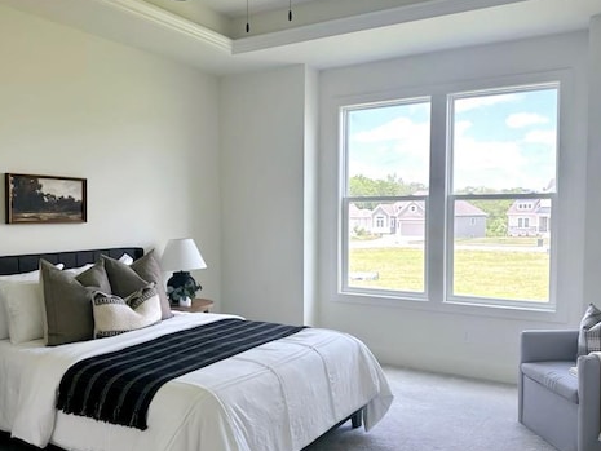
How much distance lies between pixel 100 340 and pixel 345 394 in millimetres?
1533

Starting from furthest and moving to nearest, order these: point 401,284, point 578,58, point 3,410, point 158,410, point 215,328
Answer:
1. point 401,284
2. point 578,58
3. point 215,328
4. point 3,410
5. point 158,410

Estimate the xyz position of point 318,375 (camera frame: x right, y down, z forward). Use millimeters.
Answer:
(101, 857, 3138)

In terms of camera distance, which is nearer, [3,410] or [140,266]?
[3,410]

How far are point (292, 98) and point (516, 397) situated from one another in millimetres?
3340

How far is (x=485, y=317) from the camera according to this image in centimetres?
497

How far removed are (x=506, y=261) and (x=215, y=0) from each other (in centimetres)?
340

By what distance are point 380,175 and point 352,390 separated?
2.64 metres

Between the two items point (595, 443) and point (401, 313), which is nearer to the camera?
point (595, 443)

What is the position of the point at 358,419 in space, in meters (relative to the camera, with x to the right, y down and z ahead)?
(0.39, 1.31, 3.71)

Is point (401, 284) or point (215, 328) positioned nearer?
point (215, 328)

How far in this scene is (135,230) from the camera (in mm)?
4918

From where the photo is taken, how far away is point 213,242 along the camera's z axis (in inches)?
231

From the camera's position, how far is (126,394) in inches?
100

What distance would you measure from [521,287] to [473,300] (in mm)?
419

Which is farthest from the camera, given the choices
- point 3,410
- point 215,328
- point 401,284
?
point 401,284

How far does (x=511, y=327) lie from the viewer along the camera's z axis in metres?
4.87

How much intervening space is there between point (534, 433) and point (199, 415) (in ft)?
8.02

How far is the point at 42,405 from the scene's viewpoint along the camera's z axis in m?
2.80

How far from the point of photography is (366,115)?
221 inches

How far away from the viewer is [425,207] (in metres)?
5.28

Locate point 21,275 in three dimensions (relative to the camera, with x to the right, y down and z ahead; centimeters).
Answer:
(-195, 35, 372)

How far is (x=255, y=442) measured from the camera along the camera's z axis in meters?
2.55
